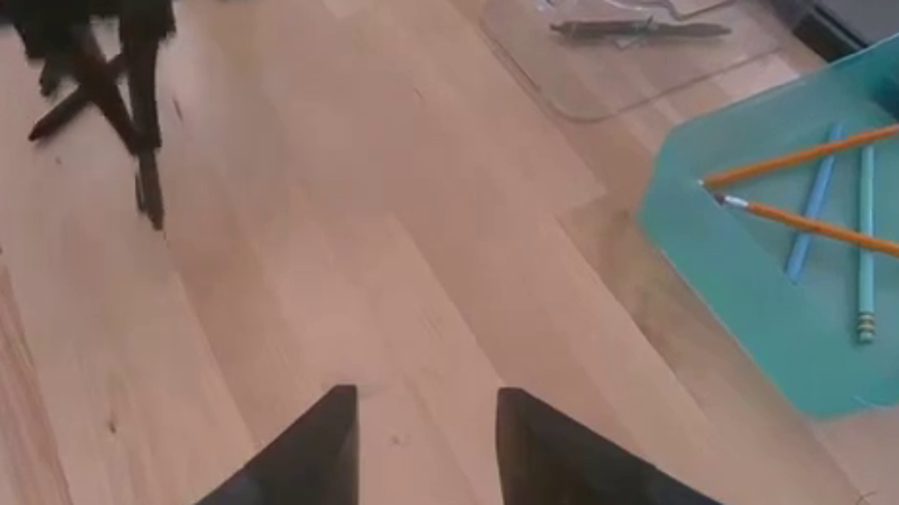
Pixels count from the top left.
Input: What's the distance between the gripper's fingertips and the light blue pencil near column 814, row 204?
Output: 43.3 cm.
